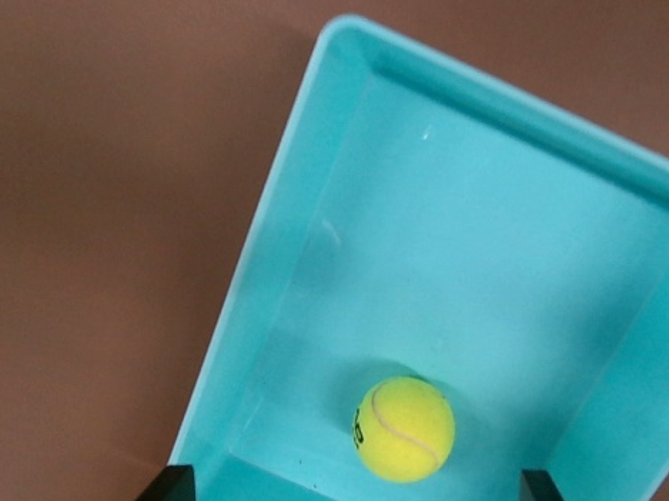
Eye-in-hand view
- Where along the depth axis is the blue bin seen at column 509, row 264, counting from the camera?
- 35.6 cm
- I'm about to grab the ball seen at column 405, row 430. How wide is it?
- 6.4 cm
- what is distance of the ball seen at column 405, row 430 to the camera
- 32.9 cm
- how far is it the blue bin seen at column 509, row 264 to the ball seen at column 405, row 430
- 12.3 cm
